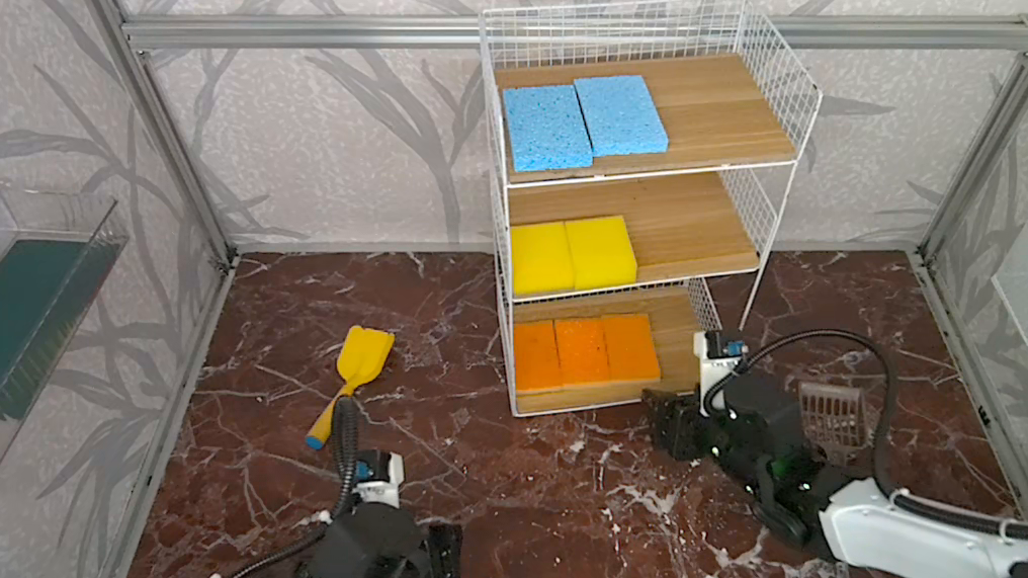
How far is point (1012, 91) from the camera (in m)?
1.03
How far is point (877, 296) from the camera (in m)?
1.18
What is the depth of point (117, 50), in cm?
95.7
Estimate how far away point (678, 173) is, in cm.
74.4
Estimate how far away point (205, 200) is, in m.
1.18
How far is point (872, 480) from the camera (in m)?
0.62
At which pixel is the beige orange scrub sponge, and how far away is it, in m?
(547, 352), 1.068 m
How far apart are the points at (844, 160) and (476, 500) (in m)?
0.76
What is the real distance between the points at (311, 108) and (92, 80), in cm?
27.0
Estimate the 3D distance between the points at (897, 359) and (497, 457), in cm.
60.6
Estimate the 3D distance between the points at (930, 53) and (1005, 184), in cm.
24.0
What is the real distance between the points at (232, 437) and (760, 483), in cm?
70.7
